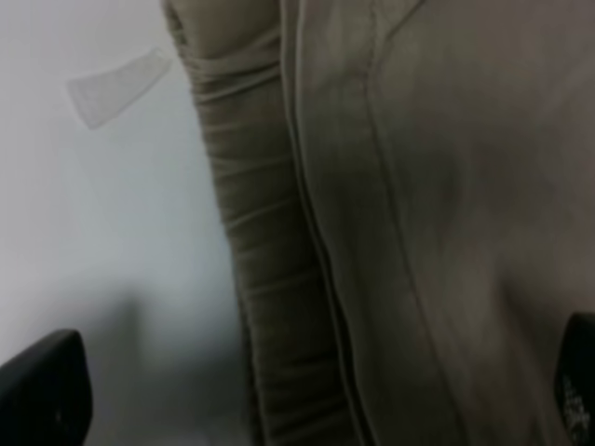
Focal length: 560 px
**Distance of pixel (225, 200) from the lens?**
6.5 inches

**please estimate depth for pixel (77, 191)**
6.2 inches

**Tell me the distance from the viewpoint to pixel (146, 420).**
6.5 inches

